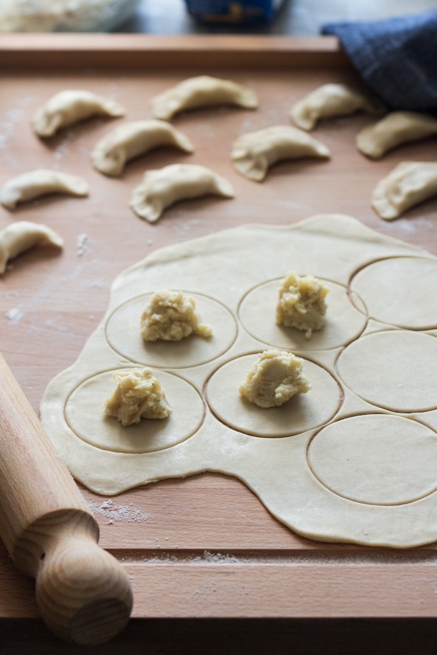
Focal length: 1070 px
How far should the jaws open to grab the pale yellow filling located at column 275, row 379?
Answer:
roughly 4.3 centimetres
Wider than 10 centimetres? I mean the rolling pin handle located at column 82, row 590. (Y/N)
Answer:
N
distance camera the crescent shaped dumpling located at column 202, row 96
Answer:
roughly 96.8 centimetres
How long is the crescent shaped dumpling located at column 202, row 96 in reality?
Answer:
roughly 9.3 centimetres
